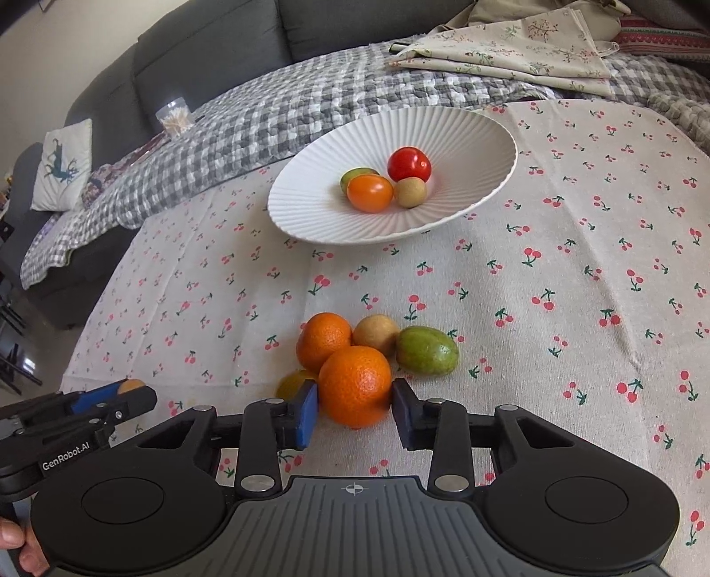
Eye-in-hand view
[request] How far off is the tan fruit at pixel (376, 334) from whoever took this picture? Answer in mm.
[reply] Around 179 mm
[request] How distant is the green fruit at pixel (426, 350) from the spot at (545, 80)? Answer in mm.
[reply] Around 377 mm
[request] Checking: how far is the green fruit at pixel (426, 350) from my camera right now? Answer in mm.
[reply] Around 162 mm
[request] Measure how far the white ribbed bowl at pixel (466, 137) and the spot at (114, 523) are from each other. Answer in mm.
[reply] Around 326 mm
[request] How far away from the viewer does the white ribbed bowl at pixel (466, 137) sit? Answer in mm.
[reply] Around 260 mm
